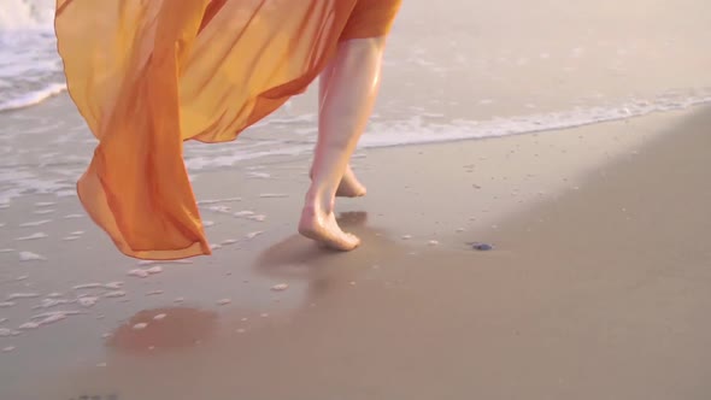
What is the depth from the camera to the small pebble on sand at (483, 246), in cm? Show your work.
Edges: (471, 246), (492, 247)
True size across the view ~ 5.9 cm
Size in the image = sqrt((492 - 471)**2 + (247 - 246)**2) = 21 px
Focal length ~ 860 px
Depth = focal length * true size / size in the image = 860 * 5.9 / 21 = 241.6 cm
